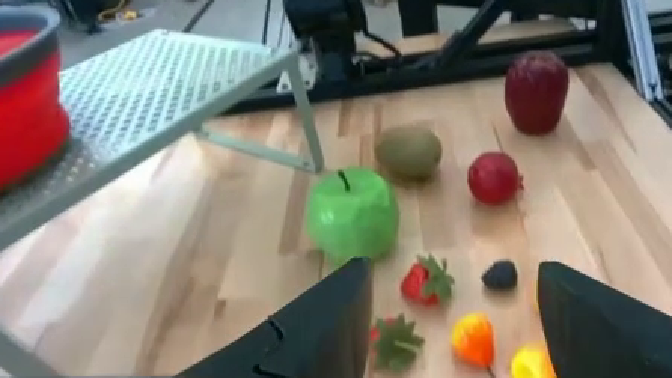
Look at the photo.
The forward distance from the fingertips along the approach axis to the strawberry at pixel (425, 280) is 22.4 cm.
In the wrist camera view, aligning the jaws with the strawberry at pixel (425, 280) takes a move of 0.0 cm to the left and 12.9 cm down.
